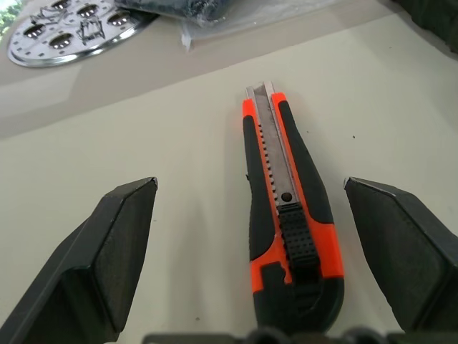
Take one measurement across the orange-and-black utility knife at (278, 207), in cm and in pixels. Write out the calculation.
Actual span ≈ 3.5 cm
Opposite edges: (250, 210), (328, 204)
Span in the image = sqrt((328 - 250)^2 + (210 - 204)^2) = 78 px
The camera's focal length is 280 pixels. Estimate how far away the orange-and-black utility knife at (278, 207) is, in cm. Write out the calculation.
Depth = focal length * actual span / span in the image = 280 * 3.5 / 78 = 12.6 cm
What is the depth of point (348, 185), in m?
0.104
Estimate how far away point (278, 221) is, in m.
0.127
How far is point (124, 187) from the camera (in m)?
0.088
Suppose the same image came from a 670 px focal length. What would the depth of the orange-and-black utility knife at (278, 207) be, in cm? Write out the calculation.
Depth = focal length * actual span / span in the image = 670 * 3.5 / 78 = 30.1 cm
